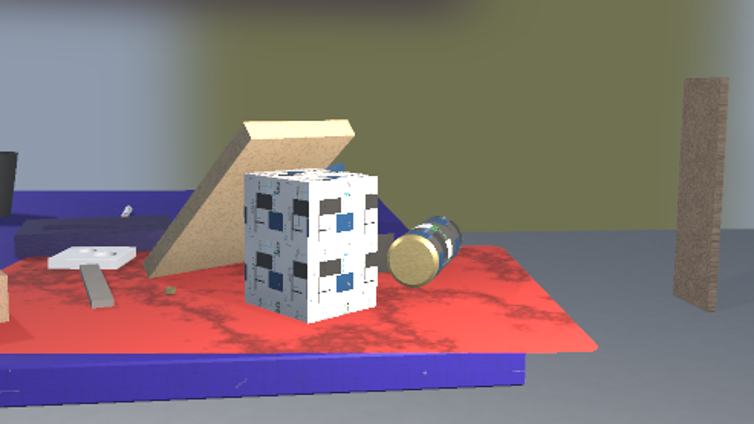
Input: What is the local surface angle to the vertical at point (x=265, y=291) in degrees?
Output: 0 degrees.
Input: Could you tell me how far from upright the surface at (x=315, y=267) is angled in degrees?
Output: 0 degrees.
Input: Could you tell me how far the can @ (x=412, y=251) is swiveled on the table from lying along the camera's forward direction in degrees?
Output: 17 degrees.
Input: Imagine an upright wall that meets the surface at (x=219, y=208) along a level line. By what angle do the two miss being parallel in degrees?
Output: 50 degrees.
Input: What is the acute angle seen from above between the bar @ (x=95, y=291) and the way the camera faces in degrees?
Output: 24 degrees.
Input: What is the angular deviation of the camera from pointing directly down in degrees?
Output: 81 degrees.
